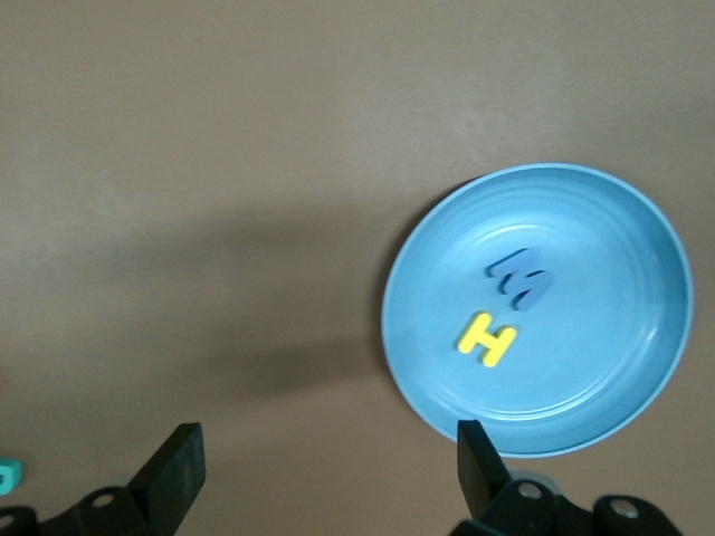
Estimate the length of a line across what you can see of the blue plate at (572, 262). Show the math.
True size: about 19.5 cm
Edge pixels: (395, 264), (681, 353)
Size in the image = sqrt((681 - 395)^2 + (353 - 264)^2) = 300 px
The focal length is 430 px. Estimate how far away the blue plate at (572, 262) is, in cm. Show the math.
Depth = focal length * true size / size in the image = 430 * 19.5 / 300 = 27.9 cm
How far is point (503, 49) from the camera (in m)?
0.268
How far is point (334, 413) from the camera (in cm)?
31.6
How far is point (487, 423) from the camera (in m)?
0.304
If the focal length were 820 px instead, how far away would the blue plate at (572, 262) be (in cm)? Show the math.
Depth = focal length * true size / size in the image = 820 * 19.5 / 300 = 53.3 cm
